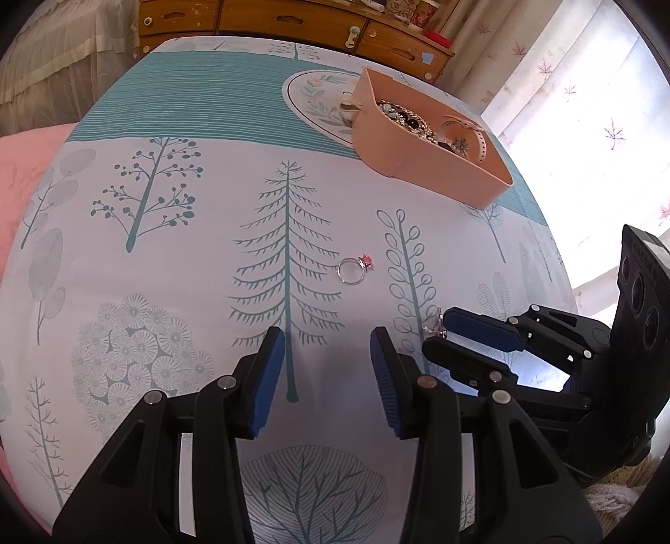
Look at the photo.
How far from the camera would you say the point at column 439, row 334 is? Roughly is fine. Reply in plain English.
The z-distance from the camera to the point at column 439, row 334 is 16 cm.
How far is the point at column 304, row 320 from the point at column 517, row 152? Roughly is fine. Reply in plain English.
The segment joining the point at column 304, row 320 and the point at column 517, row 152 has a length of 68 cm.
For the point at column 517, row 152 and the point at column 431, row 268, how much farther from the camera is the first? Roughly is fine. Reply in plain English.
Along the depth axis, the point at column 517, row 152 lies beyond the point at column 431, row 268 by 30 cm.
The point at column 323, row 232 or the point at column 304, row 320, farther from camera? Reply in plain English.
Of the point at column 323, row 232 and the point at column 304, row 320, the more remote from the camera is the point at column 323, row 232.
